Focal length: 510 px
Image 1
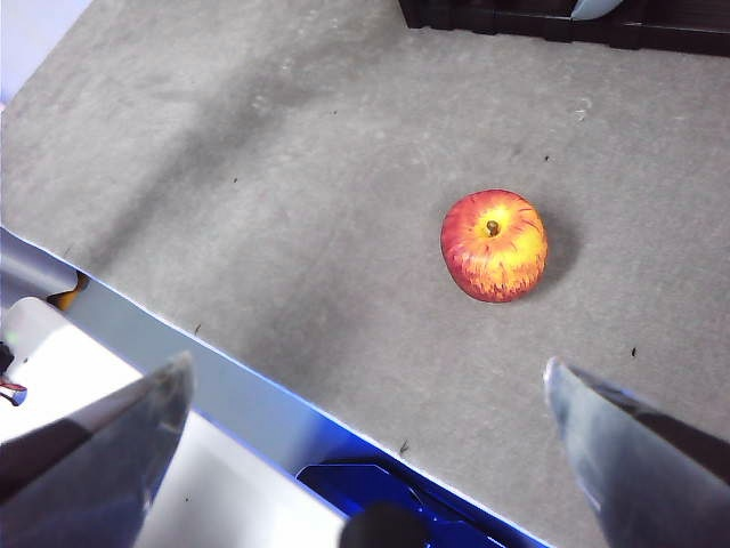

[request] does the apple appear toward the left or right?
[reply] right
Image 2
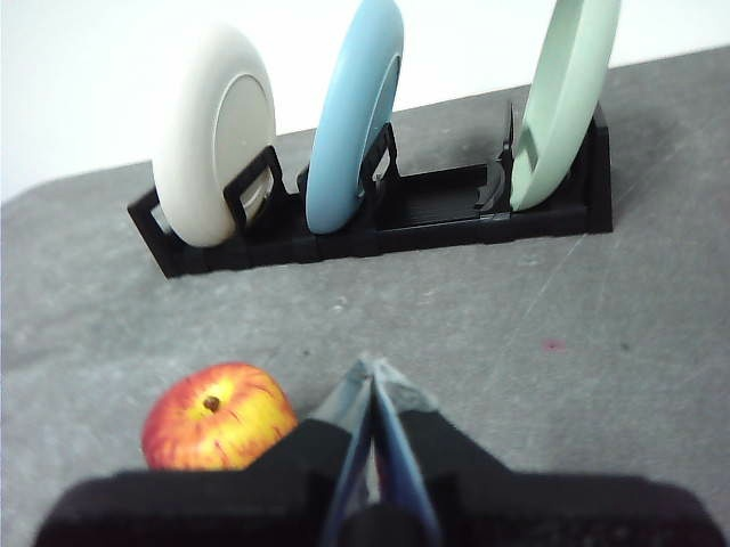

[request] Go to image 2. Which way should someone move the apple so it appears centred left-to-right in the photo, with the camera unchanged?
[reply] right
